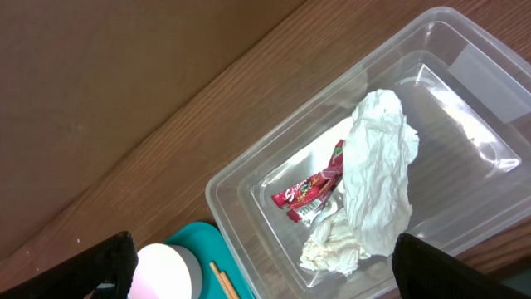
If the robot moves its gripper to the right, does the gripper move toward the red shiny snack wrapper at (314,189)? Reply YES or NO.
YES
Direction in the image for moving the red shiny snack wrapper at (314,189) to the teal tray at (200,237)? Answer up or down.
down
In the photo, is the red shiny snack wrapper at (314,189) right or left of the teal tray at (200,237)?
right
